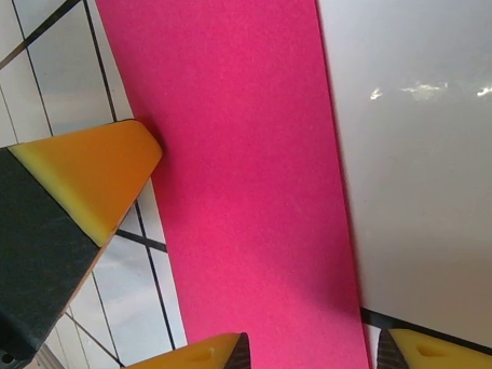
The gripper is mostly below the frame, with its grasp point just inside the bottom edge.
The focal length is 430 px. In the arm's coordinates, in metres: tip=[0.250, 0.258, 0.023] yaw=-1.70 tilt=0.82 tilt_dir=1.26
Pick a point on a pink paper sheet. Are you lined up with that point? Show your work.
Pink paper sheet: pixel (208, 12)
Going straight down, the gripper lands at: (351, 328)
Offset right in the image ≈ -0.045 m
Offset up in the image ≈ 0.073 m
Image right, in the arm's axes = (cos(yaw), sin(yaw)) = (cos(-1.70), sin(-1.70)) = (-0.129, -0.992)
Image up, in the arm's axes = (-sin(yaw), cos(yaw)) = (0.992, -0.129)
Move = offset right * image right + offset up * image up = -0.045 * (-0.129, -0.992) + 0.073 * (0.992, -0.129) = (0.078, 0.035) m
New position = tip + move = (0.250, 0.258) + (0.078, 0.035) = (0.328, 0.293) m
Distance to move = sqrt(0.078^2 + 0.035^2) = 0.085 m
Lined up (within 0.02 m)? 0.085 >= 0.02, so no
